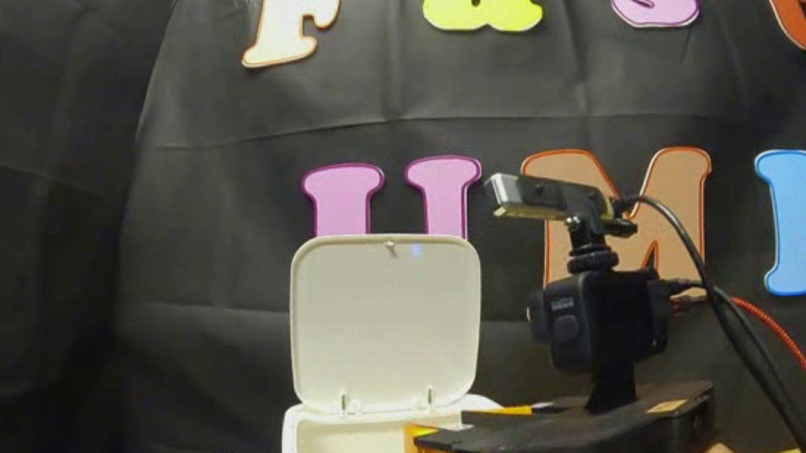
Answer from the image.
- camera to the lid distance pls
Measure in millimetres.
- approximately 435 mm
- How broad is the lid? Measure in millimetres.
- approximately 189 mm
